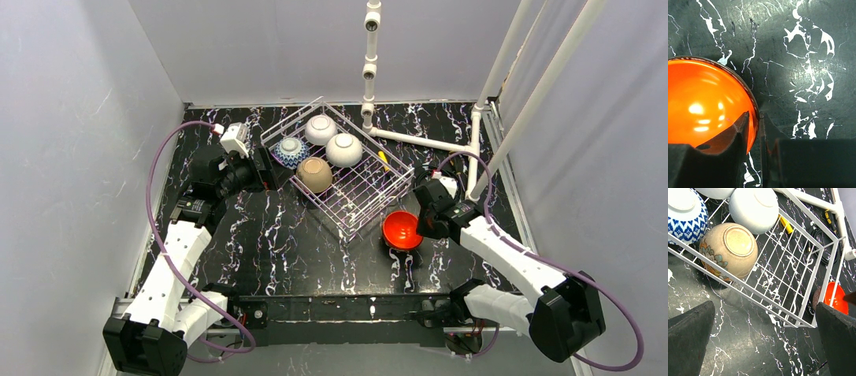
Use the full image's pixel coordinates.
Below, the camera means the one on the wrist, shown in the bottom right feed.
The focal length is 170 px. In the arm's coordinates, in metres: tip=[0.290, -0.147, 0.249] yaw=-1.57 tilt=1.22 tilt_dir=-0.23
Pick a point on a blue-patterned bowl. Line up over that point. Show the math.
Blue-patterned bowl: at (672, 213)
Where the gripper would land: (703, 319)
Error right in the image ~ -0.085 m
Error up in the image ~ 0.151 m
Image right, in the arm's axes = (cos(yaw), sin(yaw)) = (cos(-1.57), sin(-1.57)) = (0.001, -1.000)
Image up, in the arm's axes = (-sin(yaw), cos(yaw)) = (1.000, 0.001)
Move = error right * image right + error up * image up = -0.085 * (0.001, -1.000) + 0.151 * (1.000, 0.001) = (0.151, 0.085) m
Target = tip + move = (0.290, -0.147) + (0.151, 0.085) = (0.441, -0.062) m
Length of the move = sqrt(0.151**2 + 0.085**2) = 0.173 m
Already lined up (within 0.02 m)? 0.173 >= 0.02, so no
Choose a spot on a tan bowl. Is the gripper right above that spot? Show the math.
Tan bowl: at (729, 250)
Where the gripper would land: (703, 319)
Error right in the image ~ 0.006 m
Error up in the image ~ 0.107 m
Image right, in the arm's axes = (cos(yaw), sin(yaw)) = (cos(-1.57), sin(-1.57)) = (0.001, -1.000)
Image up, in the arm's axes = (-sin(yaw), cos(yaw)) = (1.000, 0.001)
Move = error right * image right + error up * image up = 0.006 * (0.001, -1.000) + 0.107 * (1.000, 0.001) = (0.107, -0.006) m
Target = tip + move = (0.290, -0.147) + (0.107, -0.006) = (0.397, -0.153) m
Length of the move = sqrt(0.107**2 + (-0.006)**2) = 0.107 m
Lined up (within 0.02 m)? 0.107 >= 0.02, so no
